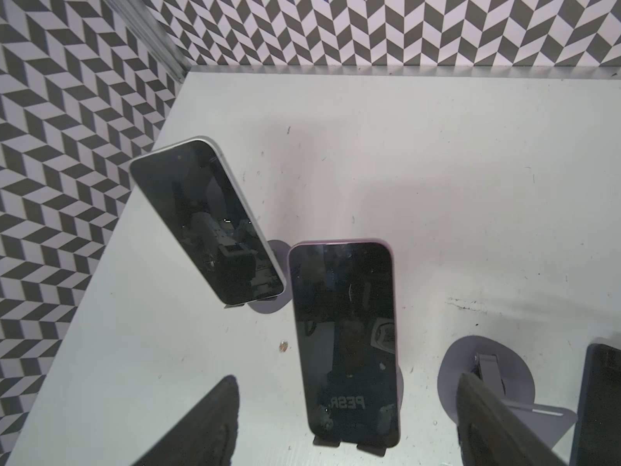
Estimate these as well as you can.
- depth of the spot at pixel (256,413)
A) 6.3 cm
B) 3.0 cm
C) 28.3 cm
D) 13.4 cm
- C
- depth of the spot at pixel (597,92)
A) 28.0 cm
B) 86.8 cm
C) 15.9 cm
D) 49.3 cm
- A
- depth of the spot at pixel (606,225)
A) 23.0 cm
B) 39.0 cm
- A
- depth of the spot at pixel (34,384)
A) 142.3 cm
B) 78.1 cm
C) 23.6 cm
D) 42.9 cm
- D
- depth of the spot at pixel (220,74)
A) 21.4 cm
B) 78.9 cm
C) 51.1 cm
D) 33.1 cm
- C
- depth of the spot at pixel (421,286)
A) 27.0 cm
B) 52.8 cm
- A
